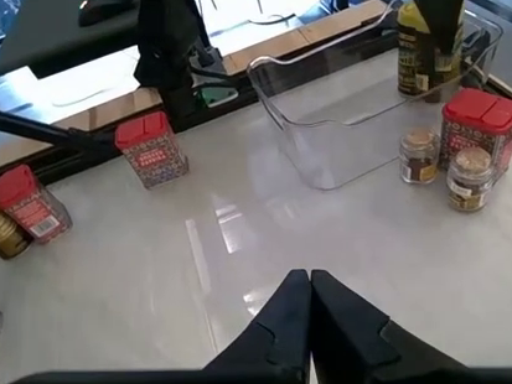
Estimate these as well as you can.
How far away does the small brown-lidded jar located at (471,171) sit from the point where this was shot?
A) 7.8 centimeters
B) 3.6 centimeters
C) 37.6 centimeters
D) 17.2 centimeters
C
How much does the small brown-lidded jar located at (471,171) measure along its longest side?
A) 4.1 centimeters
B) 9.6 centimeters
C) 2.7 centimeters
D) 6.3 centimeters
D
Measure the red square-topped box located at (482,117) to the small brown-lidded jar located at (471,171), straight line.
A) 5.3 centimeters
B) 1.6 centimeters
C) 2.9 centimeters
A
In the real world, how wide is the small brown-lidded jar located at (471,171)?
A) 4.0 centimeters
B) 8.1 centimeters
A
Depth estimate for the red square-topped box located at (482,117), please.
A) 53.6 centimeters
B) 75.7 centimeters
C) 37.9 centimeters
C
